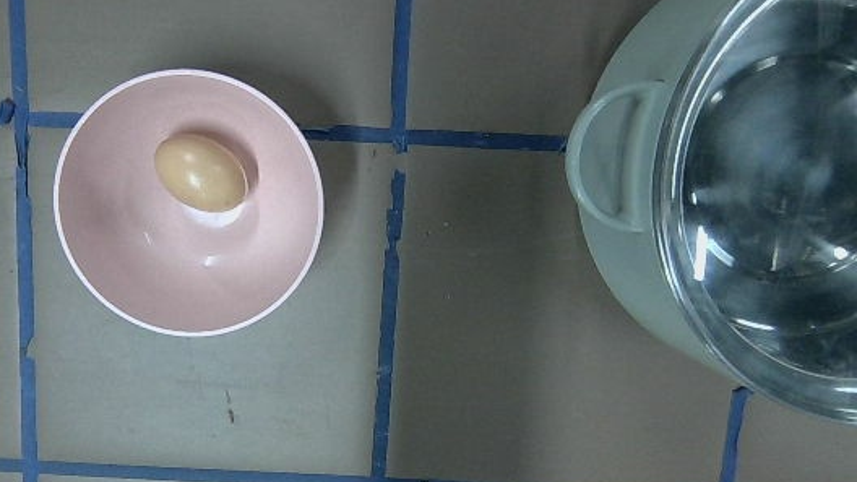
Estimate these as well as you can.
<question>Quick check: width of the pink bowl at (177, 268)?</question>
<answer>Around 15.0cm across.</answer>
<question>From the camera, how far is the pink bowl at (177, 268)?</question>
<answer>Maybe 47.7cm.</answer>
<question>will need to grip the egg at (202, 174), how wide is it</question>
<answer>I'd put it at 4.2cm.</answer>
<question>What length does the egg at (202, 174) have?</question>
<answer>Around 6.0cm long.</answer>
